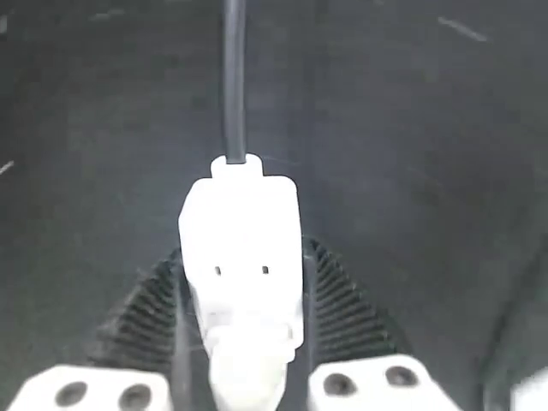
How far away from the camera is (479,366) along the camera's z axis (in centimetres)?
17.4

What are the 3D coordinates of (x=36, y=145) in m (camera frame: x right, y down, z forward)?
(-0.076, -0.017, 0.127)

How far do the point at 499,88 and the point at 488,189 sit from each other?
0.037 metres

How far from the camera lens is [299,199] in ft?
0.463

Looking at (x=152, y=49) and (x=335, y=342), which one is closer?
(x=335, y=342)

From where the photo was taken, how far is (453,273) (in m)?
0.157

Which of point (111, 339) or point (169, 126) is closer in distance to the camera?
point (111, 339)

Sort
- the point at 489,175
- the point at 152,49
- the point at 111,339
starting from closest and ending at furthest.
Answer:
the point at 111,339
the point at 152,49
the point at 489,175

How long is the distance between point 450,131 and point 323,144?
45mm

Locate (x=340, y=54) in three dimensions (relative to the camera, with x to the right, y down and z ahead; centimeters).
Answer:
(2.3, -4.7, 12.6)

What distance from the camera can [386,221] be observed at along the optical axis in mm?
147

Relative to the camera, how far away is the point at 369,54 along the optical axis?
12.6cm

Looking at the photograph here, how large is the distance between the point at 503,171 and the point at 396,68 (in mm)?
58

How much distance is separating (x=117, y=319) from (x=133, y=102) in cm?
7.0

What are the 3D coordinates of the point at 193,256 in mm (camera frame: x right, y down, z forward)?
(-21, 16, 109)

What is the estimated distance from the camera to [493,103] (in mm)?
135

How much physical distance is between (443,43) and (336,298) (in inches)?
3.55

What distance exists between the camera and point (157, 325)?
9.0cm

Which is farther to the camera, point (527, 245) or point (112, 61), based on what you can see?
point (527, 245)

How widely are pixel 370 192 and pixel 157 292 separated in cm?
8.3

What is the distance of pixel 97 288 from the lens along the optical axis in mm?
146

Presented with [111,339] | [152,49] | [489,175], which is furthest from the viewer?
[489,175]

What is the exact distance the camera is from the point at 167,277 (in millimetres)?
104
